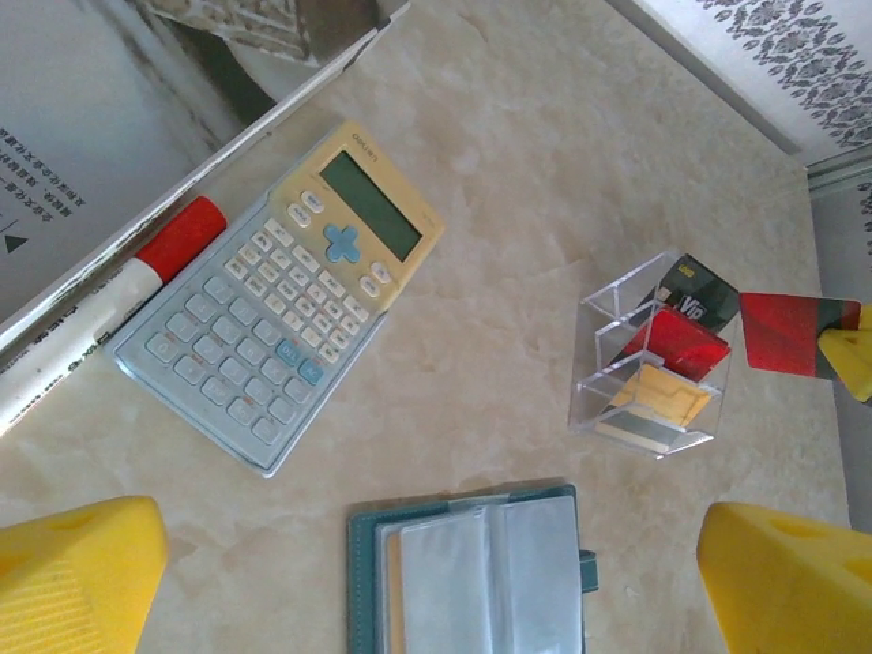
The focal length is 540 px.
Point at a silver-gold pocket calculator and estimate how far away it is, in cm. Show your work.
Position in the image: (247, 344)
Edge pixels: (226, 233), (354, 360)
Apparent span = sqrt((354 - 226)^2 + (360 - 233)^2) = 180 px
Physical span ≈ 7.8 cm
Distance from the camera = focal length * physical span / apparent span = 540 * 7.8 / 180 = 23.4 cm
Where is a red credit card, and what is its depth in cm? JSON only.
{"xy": [691, 350], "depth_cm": 36.3}
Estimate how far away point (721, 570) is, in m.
0.087
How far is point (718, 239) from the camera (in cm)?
53.2
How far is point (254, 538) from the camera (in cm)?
22.6
